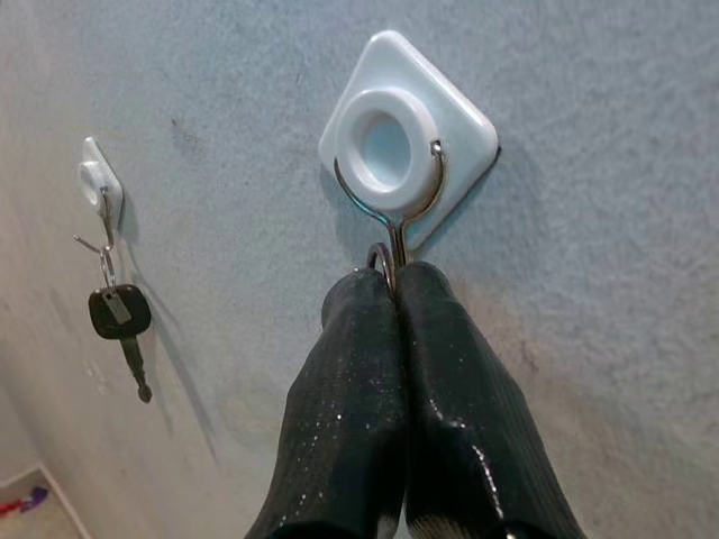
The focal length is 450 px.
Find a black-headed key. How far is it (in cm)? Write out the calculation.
Position in the image: (120, 317)
Endpoints: (113, 288), (141, 400)
Span in pixels = sqrt((141 - 113)**2 + (400 - 288)**2) = 115 px
Real span ~ 7.8 cm
Distance = focal length * real span / span in pixels = 450 * 7.8 / 115 = 30.5 cm
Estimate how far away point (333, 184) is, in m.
0.14
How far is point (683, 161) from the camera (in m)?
0.08
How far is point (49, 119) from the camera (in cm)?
30.4
